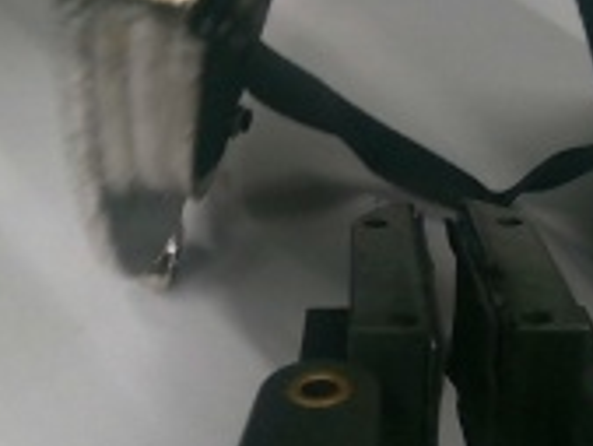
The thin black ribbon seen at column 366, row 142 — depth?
16.4 cm.

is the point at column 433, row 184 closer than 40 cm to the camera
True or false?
True.

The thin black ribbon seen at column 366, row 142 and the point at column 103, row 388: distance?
7.2 cm.

